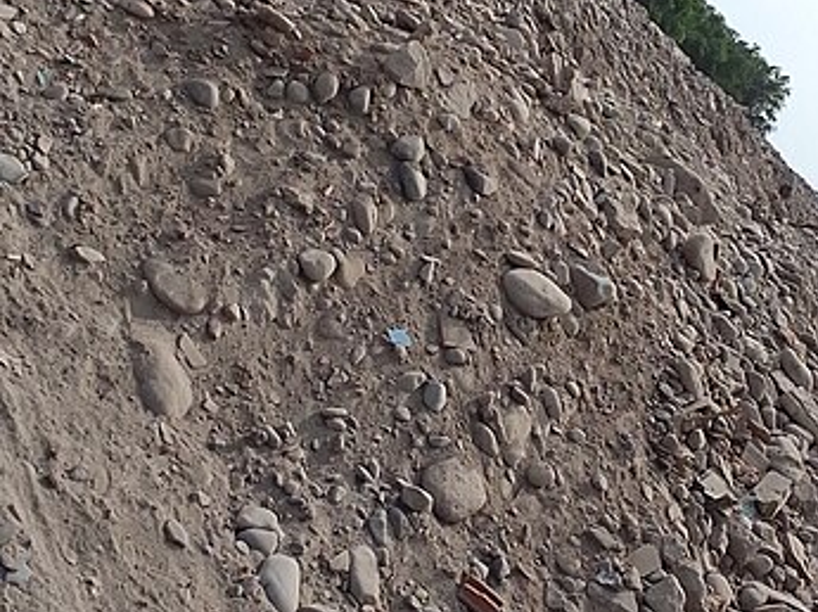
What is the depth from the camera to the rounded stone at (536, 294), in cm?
464.8
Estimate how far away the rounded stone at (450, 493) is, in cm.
399.4
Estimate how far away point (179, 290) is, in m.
3.771
